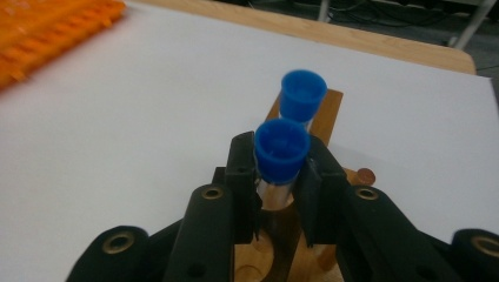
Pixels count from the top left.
Compared to the orange rack @ (46, 26), is the blue cap @ (281, 135) more to the left or to the right in this photo? Answer: Right
Image question: is the orange rack @ (46, 26) up or down from the blue cap @ (281, 135)? Answer: Up
With respect to the camera, is the orange rack @ (46, 26) moved farther or closer when it's brought to the blue cap @ (281, 135)? Answer: Closer
